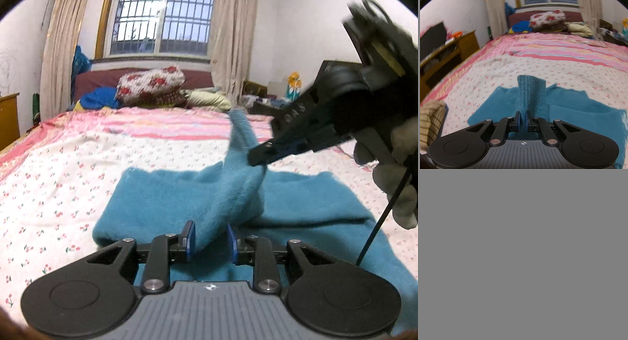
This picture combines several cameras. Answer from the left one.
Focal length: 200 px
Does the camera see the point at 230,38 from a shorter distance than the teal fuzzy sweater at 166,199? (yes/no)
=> No
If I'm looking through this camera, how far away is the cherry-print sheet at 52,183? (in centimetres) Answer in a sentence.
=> Measured from the camera, the cherry-print sheet at 52,183 is 27.9 centimetres away.
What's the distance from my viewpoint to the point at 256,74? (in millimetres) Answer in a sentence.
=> Along the camera's viewing axis, the point at 256,74 is 2167 millimetres out.
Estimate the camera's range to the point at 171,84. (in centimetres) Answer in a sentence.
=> Relative to the camera, the point at 171,84 sits at a depth of 151.4 centimetres.
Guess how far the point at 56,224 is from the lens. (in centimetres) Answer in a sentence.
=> The distance between the lens and the point at 56,224 is 20.7 centimetres.
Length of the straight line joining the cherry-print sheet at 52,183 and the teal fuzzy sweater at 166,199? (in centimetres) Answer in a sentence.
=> distance from the cherry-print sheet at 52,183 to the teal fuzzy sweater at 166,199 is roughly 24.5 centimetres
